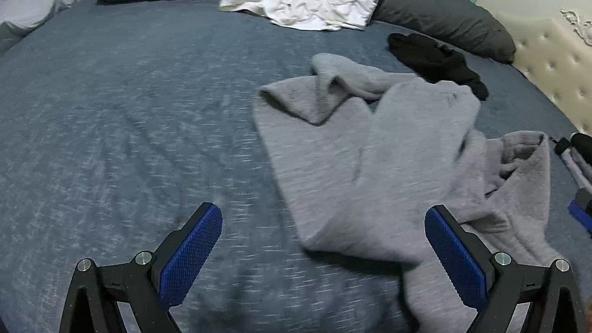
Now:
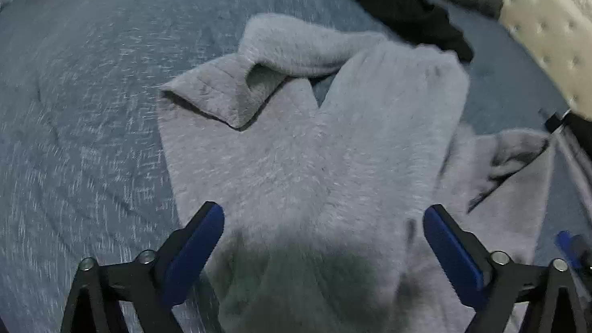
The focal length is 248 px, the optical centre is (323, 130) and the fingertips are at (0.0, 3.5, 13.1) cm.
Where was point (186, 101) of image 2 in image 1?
[277, 101]
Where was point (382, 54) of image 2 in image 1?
[415, 85]
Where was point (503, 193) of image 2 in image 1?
[512, 182]
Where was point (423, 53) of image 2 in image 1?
[444, 85]
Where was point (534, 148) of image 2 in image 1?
[533, 144]
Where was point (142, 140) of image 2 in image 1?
[237, 124]
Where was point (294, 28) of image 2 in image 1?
[352, 63]
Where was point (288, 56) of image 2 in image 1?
[351, 80]
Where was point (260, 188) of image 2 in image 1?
[337, 157]
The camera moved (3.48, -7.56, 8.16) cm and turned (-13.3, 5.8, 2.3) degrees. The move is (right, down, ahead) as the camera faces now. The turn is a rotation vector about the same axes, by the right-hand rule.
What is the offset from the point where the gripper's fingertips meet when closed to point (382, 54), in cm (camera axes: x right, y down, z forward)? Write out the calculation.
Match in image 1: (415, 85)
Lens distortion: small
Corrected for the turn = (415, 85) rotated by (13.3, -5.8, -2.3) degrees = (390, 21)
Disparity in y = 21 - 54 = -33 px
Pixels from centre = 21 - 130 = -109 px
Depth = (focal length * move down - pixels from centre * move ahead) / disparity = (248 * (-7.56) - (-109) * 8.16) / (-33) = (-1874.88 - (-889.44)) / (-33) = -985.44 / (-33) = 29.9 cm
Right of the camera ~ 7.7 cm
Down from the camera ~ -9.8 cm
From the fingertips = (right, down, depth) - fingertips = (7.7, -9.8, 29.9) - (0.0, 3.5, 13.1) = (7.7, -13.3, 16.8) cm
Between the fingers? no
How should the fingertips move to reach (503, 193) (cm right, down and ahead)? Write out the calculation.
Match in image 1: (512, 182)
Lens distortion: large, but it mostly cancels out here
Corrected for the turn = (512, 182) rotated by (13.3, -5.8, -2.3) degrees = (473, 116)
Disparity in y = 116 - 193 = -77 px
Pixels from centre = 116 - 130 = -14 px
Depth = (focal length * move down - pixels from centre * move ahead) / disparity = (248 * (-7.56) - (-14) * 8.16) / (-77) = (-1874.88 - (-114.24)) / (-77) = -1760.64 / (-77) = 22.9 cm
Right of the camera ~ 21.3 cm
Down from the camera ~ 7.4 cm
From the fingertips = (right, down, depth) - fingertips = (21.3, 7.4, 22.9) - (0.0, 3.5, 13.1) = (21.3, 3.9, 9.8) cm
Between the fingers? no
